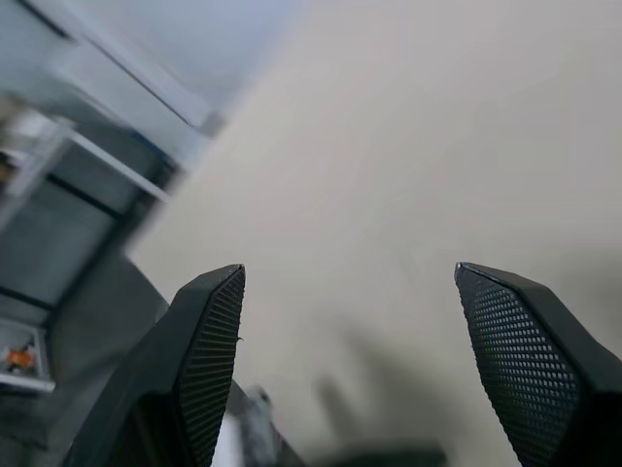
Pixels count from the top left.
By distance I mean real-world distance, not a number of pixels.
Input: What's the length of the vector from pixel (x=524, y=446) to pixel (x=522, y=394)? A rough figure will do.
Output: 1 cm
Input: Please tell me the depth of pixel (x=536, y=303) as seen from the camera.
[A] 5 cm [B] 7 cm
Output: B
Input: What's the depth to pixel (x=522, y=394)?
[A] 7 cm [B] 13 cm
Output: A
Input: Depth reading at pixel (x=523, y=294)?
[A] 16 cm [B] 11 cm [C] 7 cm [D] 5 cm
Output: C
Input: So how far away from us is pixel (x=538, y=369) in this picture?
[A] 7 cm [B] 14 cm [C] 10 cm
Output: A
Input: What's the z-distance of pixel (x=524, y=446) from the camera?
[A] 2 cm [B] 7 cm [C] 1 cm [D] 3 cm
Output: B
